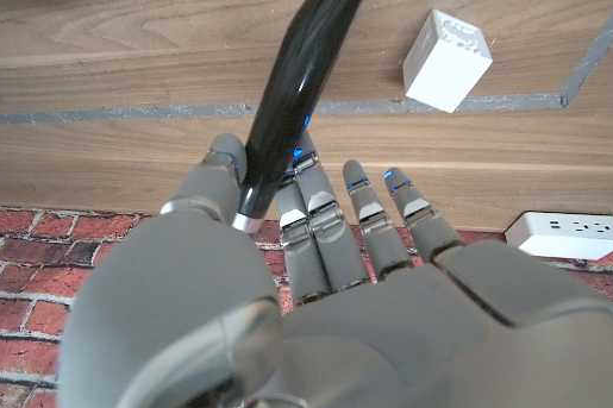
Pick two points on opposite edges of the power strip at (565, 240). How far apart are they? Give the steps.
True size: about 7.7 cm
Opposite edges: (565, 258), (567, 213)
Size in the image = sqrt((567 - 565)^2 + (258 - 213)^2) = 45 px
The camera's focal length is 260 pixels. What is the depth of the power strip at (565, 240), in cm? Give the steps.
Depth = focal length * true size / size in the image = 260 * 7.7 / 45 = 44.5 cm
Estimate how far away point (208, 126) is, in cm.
40.1
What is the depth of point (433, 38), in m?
0.233
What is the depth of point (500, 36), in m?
0.261
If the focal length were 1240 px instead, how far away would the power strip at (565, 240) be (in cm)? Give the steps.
Depth = focal length * true size / size in the image = 1240 * 7.7 / 45 = 212.2 cm
